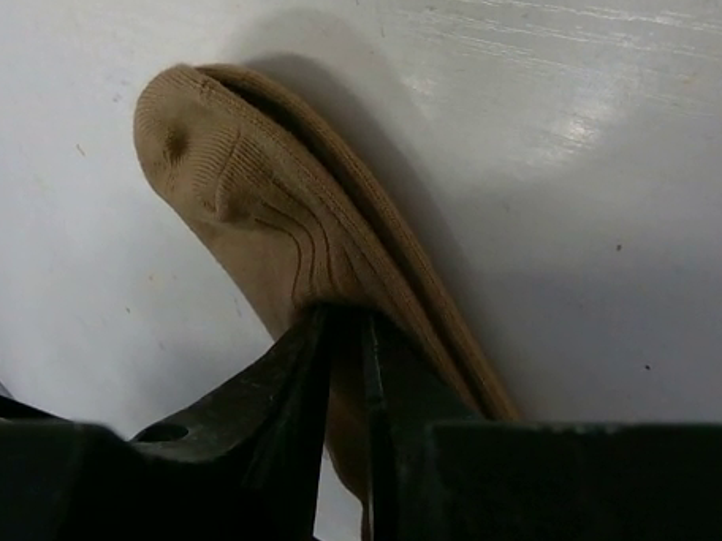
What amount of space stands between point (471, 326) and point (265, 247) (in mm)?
55

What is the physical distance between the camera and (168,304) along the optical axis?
0.243m

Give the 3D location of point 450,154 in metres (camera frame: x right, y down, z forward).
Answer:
(0.017, -0.022, 0.115)

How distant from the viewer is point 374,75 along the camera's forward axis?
0.391 feet

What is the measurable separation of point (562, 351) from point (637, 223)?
0.104 feet

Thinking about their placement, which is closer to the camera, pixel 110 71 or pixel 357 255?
pixel 357 255

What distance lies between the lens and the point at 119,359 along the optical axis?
322 millimetres

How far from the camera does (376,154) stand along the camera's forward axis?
128 mm

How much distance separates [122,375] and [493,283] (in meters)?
0.263

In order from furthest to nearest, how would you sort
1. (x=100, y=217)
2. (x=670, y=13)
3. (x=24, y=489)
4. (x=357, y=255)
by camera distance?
1. (x=100, y=217)
2. (x=357, y=255)
3. (x=670, y=13)
4. (x=24, y=489)

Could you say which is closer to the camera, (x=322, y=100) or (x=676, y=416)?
(x=676, y=416)

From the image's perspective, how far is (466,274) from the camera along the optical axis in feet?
0.414

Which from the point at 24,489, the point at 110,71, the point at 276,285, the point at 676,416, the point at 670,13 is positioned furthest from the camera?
the point at 110,71

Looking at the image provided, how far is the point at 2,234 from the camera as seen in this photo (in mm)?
384

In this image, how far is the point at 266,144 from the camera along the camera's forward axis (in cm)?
13.0

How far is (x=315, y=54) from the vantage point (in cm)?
12.8

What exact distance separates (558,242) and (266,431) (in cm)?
6.0

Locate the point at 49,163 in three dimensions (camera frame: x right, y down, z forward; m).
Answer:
(-0.135, -0.046, 0.267)

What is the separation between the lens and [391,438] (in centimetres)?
7.4

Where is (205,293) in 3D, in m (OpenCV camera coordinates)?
(-0.054, 0.008, 0.215)

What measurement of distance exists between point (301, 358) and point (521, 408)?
0.170 feet

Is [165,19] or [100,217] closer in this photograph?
[165,19]

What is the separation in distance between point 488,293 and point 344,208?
33 millimetres
